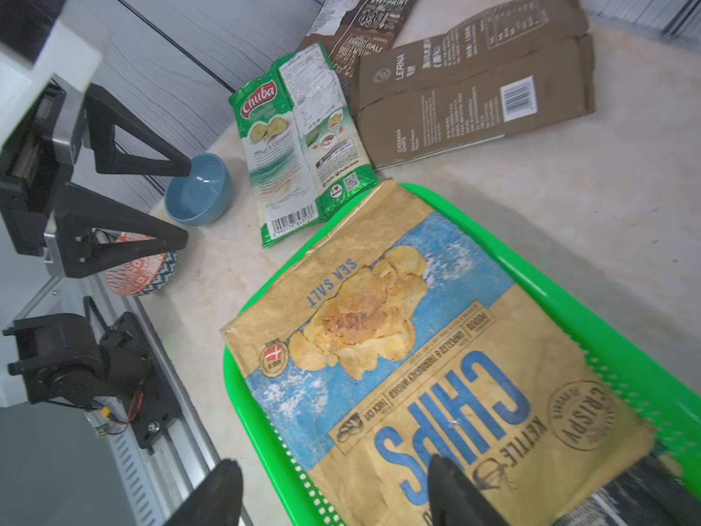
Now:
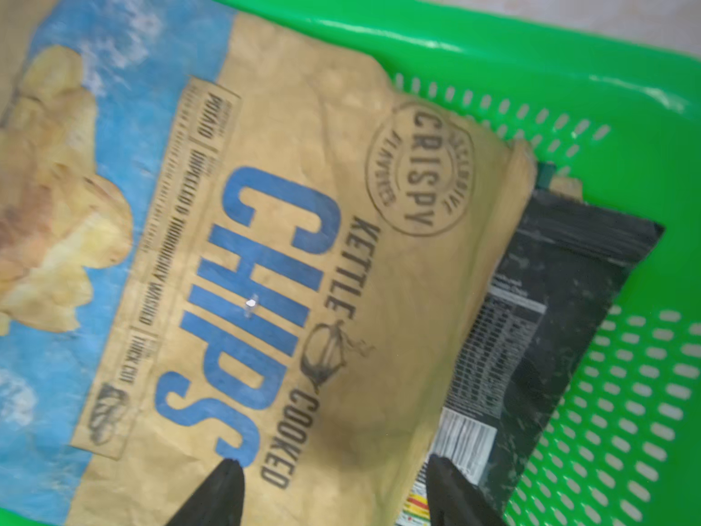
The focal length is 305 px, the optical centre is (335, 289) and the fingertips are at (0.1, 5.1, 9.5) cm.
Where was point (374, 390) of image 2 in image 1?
[507, 506]
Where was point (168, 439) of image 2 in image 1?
[372, 461]
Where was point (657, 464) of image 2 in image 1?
out of view
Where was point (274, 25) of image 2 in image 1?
[533, 301]
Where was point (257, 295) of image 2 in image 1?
[460, 419]
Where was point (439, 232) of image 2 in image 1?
[579, 449]
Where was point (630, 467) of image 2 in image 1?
out of view
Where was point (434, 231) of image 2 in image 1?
[576, 447]
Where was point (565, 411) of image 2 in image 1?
out of view
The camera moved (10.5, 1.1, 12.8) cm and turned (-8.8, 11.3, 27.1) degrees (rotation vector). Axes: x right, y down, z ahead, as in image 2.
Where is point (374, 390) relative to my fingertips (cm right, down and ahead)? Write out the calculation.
In image 1: (507, 506)
Lens distortion: small
With the camera's turn undone = (507, 506) rotated by (8.8, -11.3, -27.1) degrees = (483, 356)
Shift in x = 483 - 374 = 109 px
Pixels from centre = 483 - 335 = 148 px
Depth = (focal length * move right - pixels from centre * move ahead) / shift = (305 * 10.5 - 148 * 12.8) / 109 = (3202.5 - 1894.4) / 109 = 1308.1 / 109 = 12.0 cm
Right of the camera ≈ 1.5 cm
Down from the camera ≈ 3.7 cm
From the fingertips = (right, down, depth) - fingertips = (1.5, 3.7, 12.0) - (0.1, 5.1, 9.5) = (1.4, -1.4, 2.5) cm
If I closed now, would that point be between the fingertips? no
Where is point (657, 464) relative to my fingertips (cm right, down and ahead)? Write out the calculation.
In image 1: out of view, so can't triangulate
Depth ≈ 10.7 cm
Right of the camera ≈ 11.3 cm
Down from the camera ≈ 5.7 cm
From the fingertips = (right, down, depth) - fingertips = (11.3, 5.7, 10.7) - (0.1, 5.1, 9.5) = (11.2, 0.6, 1.2) cm
If I closed now, would that point be between the fingertips? no
